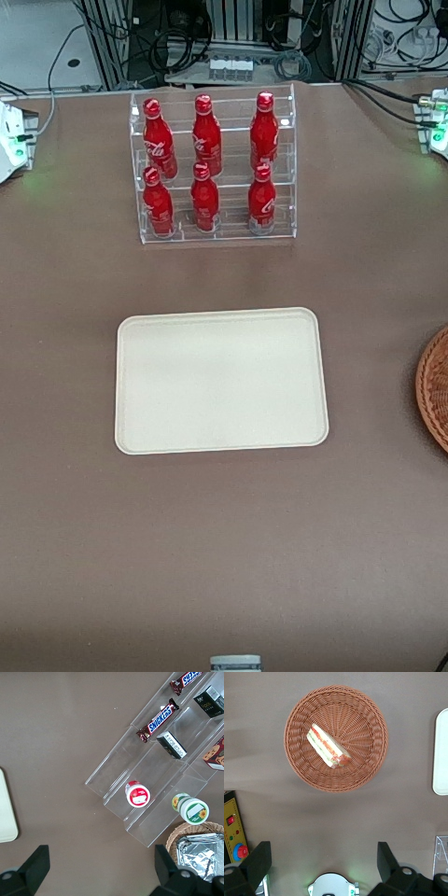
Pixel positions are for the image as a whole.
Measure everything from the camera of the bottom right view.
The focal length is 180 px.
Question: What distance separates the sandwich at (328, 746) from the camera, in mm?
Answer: 465 millimeters

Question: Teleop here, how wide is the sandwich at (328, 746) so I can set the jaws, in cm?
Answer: 5.6 centimeters

